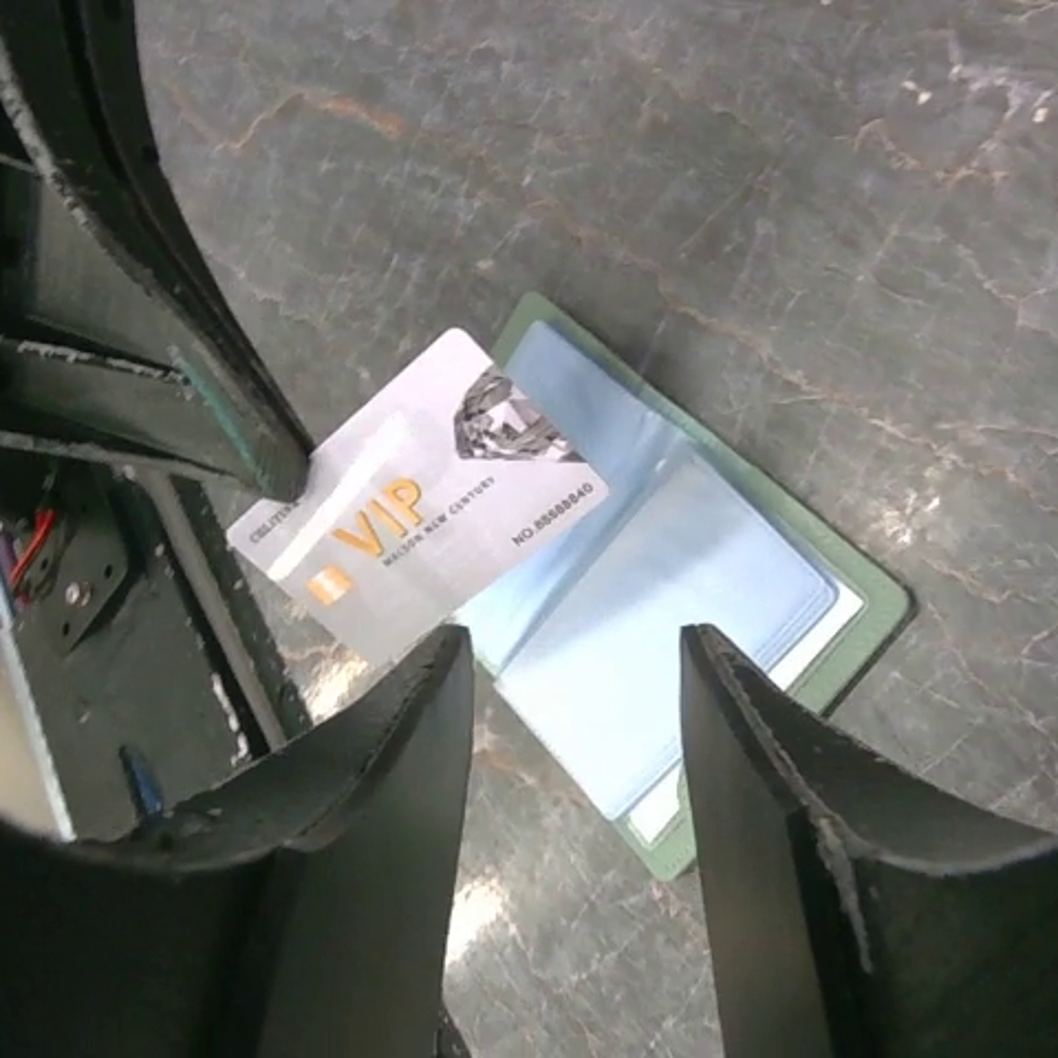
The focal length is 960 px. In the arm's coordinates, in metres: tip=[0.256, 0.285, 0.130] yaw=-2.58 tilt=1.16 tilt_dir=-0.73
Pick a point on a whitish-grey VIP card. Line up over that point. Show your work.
Whitish-grey VIP card: at (455, 483)
Going straight down, the gripper lands at: (819, 672)
Offset right in the image: about -0.060 m
Offset up in the image: about 0.042 m
Image right, in the arm's axes = (cos(yaw), sin(yaw)) = (cos(-2.58), sin(-2.58)) = (-0.846, -0.533)
Image up, in the arm's axes = (-sin(yaw), cos(yaw)) = (0.533, -0.846)
Move = offset right * image right + offset up * image up = -0.060 * (-0.846, -0.533) + 0.042 * (0.533, -0.846) = (0.073, -0.004) m
Target = tip + move = (0.256, 0.285) + (0.073, -0.004) = (0.329, 0.281) m
Distance to move = sqrt(0.073^2 + (-0.004)^2) = 0.073 m
Lined up already (within 0.02 m)? 0.073 >= 0.02, so no
